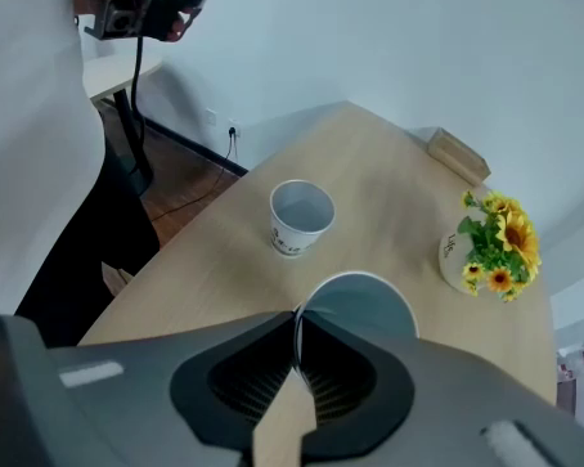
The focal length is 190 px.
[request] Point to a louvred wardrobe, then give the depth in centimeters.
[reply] I can't tell, because I don't see any louvred wardrobe.
[request] Any tan box in view? Answer yes or no.
[reply] Yes.
